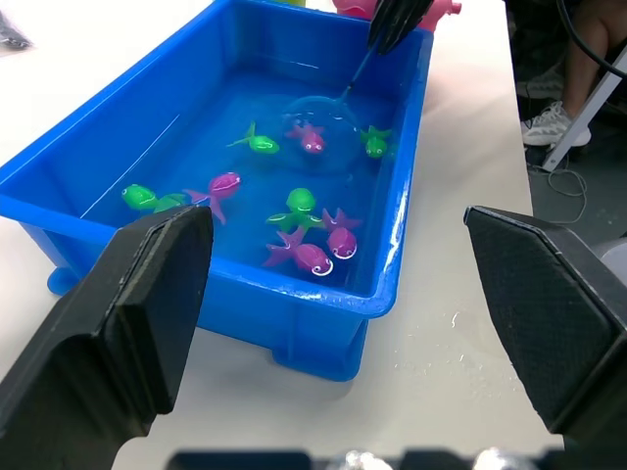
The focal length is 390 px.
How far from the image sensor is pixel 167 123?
26.8 centimetres

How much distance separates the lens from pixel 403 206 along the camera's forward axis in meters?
0.183

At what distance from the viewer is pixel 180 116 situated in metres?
0.282

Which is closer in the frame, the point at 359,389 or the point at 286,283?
the point at 286,283

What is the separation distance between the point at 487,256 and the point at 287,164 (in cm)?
20.1

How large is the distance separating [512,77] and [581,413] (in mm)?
469

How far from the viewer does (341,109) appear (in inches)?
12.31

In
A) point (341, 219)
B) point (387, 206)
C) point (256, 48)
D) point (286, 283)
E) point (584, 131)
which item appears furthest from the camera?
point (584, 131)

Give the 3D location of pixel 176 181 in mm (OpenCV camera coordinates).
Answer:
(-90, -36, 257)

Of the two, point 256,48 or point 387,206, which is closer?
point 387,206

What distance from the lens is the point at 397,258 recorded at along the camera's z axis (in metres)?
0.161

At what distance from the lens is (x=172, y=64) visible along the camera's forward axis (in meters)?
0.260

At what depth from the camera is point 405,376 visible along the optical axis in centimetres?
20.1

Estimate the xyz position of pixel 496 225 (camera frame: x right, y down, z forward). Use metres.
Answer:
(0.041, -0.002, 0.084)

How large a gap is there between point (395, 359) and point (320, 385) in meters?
0.043

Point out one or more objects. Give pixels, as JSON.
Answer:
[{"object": "net", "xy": [317, 136]}]

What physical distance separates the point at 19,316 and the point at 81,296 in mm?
195

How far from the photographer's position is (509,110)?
39.2 centimetres
